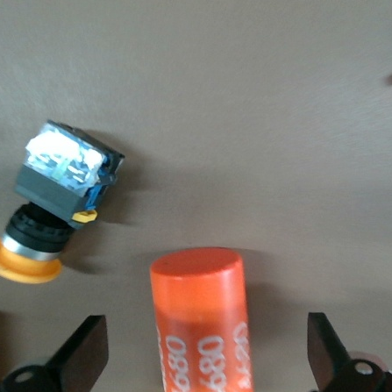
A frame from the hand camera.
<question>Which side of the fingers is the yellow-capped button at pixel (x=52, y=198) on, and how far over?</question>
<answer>left: 7.6 centimeters</answer>
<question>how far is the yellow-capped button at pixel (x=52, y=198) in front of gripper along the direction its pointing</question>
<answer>0.5 centimeters</answer>
